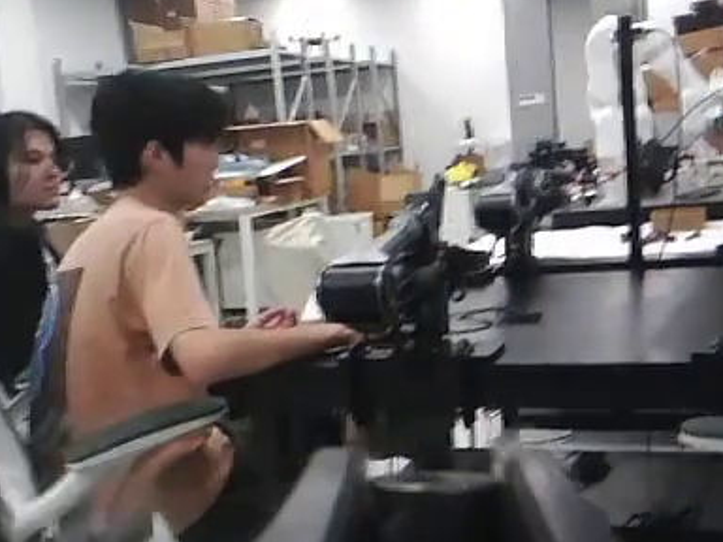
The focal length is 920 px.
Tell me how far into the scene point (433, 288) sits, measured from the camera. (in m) Maybe 1.390m.
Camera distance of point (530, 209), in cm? Point (530, 209) sits about 203.1cm away.
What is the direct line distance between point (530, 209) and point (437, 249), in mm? 667mm
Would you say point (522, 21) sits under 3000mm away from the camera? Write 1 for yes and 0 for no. 0
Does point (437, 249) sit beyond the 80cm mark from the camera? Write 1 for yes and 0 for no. 1
